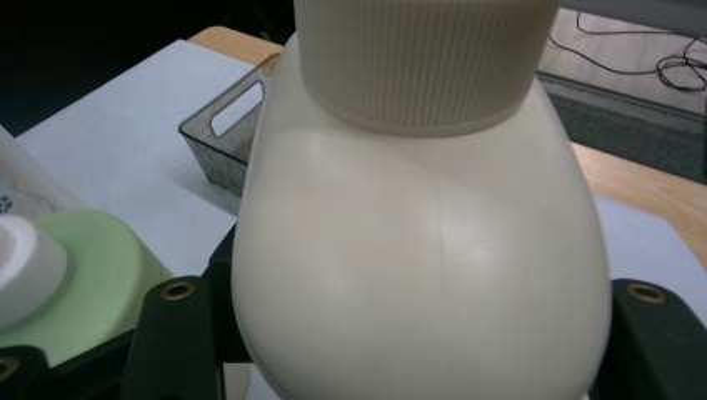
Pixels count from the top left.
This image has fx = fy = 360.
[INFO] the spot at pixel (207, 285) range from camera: 8.0 centimeters
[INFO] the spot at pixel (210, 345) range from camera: 6.4 centimeters
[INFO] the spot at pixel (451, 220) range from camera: 6.2 centimeters
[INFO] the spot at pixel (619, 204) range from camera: 37.3 centimeters
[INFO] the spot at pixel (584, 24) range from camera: 176.8 centimeters
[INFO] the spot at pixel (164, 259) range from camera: 34.8 centimeters
